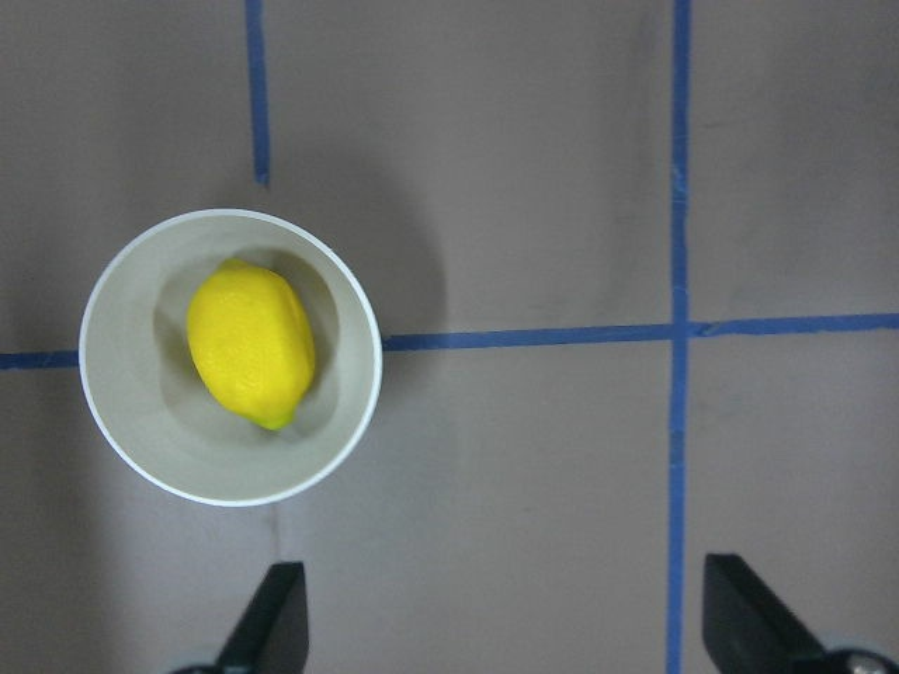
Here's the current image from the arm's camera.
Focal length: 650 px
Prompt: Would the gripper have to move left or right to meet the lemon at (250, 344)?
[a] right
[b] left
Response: [b] left

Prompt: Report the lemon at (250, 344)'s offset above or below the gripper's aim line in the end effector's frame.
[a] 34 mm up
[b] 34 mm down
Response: [a] 34 mm up

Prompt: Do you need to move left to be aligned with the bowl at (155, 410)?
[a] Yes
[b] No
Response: [a] Yes

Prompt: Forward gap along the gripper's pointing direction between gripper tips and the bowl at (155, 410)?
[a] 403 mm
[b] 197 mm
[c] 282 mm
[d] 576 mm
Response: [b] 197 mm

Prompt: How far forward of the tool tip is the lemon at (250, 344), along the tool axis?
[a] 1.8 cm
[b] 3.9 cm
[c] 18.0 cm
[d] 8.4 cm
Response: [c] 18.0 cm

